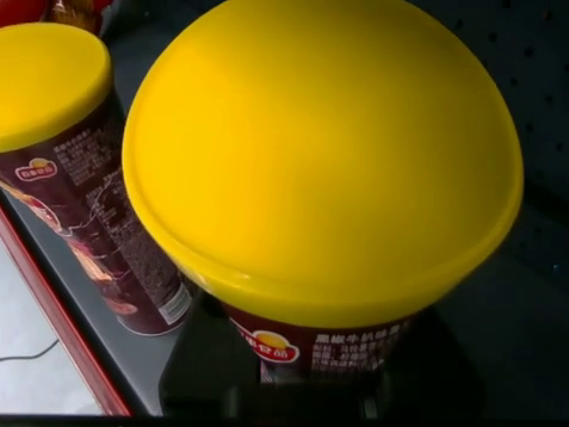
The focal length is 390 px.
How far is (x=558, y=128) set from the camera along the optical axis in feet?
0.853

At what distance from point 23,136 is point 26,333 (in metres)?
1.394

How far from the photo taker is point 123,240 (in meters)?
0.177

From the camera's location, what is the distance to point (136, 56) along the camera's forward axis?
1.694 feet

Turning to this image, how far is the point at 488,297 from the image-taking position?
11.83 inches

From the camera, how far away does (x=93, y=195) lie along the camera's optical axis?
0.152 m

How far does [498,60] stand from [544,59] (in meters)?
0.028

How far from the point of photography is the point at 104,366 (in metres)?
0.252

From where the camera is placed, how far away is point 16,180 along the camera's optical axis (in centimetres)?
13.5

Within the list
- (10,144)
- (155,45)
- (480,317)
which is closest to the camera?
(10,144)

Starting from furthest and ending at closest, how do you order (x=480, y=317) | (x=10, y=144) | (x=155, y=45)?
(x=155, y=45) > (x=480, y=317) > (x=10, y=144)

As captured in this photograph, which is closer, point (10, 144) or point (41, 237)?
point (10, 144)

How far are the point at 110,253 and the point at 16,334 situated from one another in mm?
1359

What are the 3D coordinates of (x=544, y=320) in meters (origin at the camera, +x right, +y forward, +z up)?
(0.186, 0.287, -0.077)

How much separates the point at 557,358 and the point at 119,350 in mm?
296

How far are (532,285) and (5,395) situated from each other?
4.647 ft

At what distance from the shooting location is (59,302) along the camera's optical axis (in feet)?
0.938

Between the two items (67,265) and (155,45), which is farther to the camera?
(155,45)

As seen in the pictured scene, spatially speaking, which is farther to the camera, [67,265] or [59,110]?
[67,265]

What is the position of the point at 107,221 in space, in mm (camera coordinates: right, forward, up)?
(-76, 165, -3)

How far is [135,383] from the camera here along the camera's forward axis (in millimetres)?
242

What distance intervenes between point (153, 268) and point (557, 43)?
267 millimetres

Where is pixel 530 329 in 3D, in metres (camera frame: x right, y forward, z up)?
(0.174, 0.285, -0.083)
